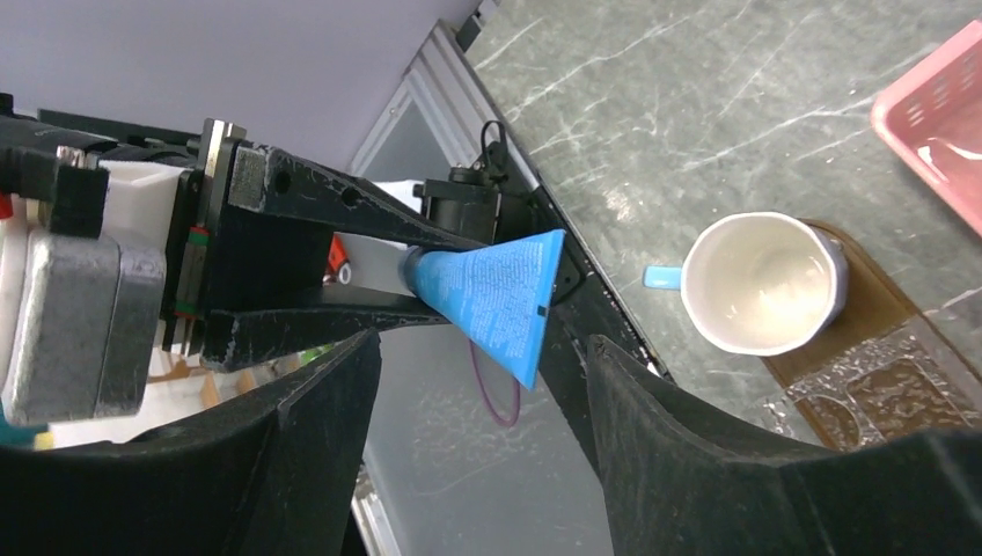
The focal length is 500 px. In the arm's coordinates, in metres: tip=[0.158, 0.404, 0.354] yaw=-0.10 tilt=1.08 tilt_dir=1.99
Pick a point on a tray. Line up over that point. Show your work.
Tray: at (880, 304)
Going straight down, the gripper lands at: (504, 335)
Gap right in the image ≈ 0.063 m
Gap up in the image ≈ 0.001 m
Image right, in the arm's axes = (cos(yaw), sin(yaw)) = (cos(-0.10), sin(-0.10)) = (0.995, -0.100)
Image up, in the arm's axes = (-sin(yaw), cos(yaw)) = (0.100, 0.995)
Move = gap right × image right + gap up × image up = 0.063 × (0.995, -0.100) + 0.001 × (0.100, 0.995) = (0.063, -0.005) m
New position = tip + move = (0.158, 0.404) + (0.063, -0.005) = (0.221, 0.399) m
Length of the move = √(0.063² + (-0.005)²) = 0.063 m
Lined up to begin with (within 0.02 m)? 0.063 ≥ 0.02, so no
